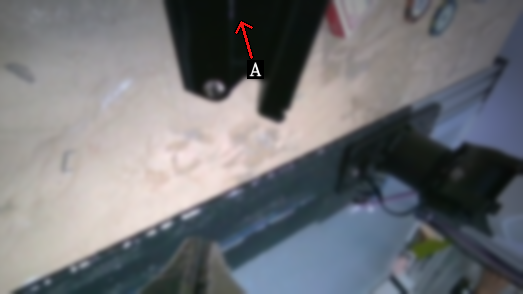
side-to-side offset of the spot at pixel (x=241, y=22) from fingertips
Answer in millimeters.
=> right 13
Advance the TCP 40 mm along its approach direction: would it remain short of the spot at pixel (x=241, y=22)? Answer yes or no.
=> No
